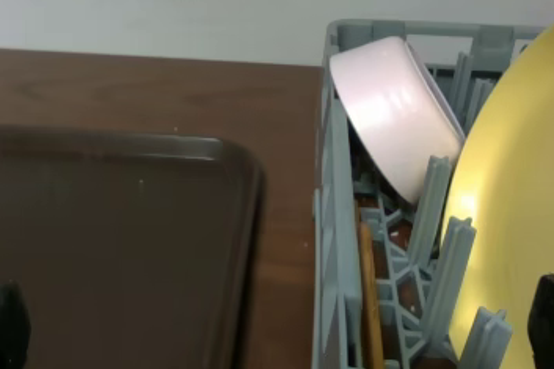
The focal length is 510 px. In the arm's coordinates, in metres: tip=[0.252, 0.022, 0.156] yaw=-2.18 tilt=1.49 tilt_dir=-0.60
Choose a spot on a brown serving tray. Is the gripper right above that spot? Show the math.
Brown serving tray: pixel (104, 217)
Going straight down, the gripper lands: below the picture
Gap right in the picture ≈ -0.122 m
Gap up in the picture ≈ 0.225 m
Picture right, in the arm's axes = (cos(yaw), sin(yaw)) = (cos(-2.18), sin(-2.18)) = (-0.572, -0.820)
Picture up, in the arm's axes = (-sin(yaw), cos(yaw)) = (0.820, -0.572)
Move = gap right × picture right + gap up × picture up = -0.122 × (-0.572, -0.820) + 0.225 × (0.820, -0.572) = (0.254, -0.029) m
New position = tip + move = (0.252, 0.022) + (0.254, -0.029) = (0.506, -0.007) m
Distance to move = √(0.254² + (-0.029)²) = 0.256 m
Lined up (within 0.02 m)? 0.256 ≥ 0.02, so no
